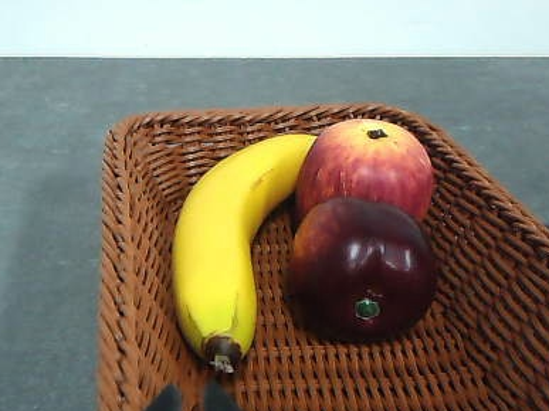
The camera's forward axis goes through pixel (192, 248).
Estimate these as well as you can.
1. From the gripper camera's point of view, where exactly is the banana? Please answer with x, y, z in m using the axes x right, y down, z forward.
0.018, -0.022, 0.322
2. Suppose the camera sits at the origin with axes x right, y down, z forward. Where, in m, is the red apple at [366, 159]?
0.087, -0.045, 0.321
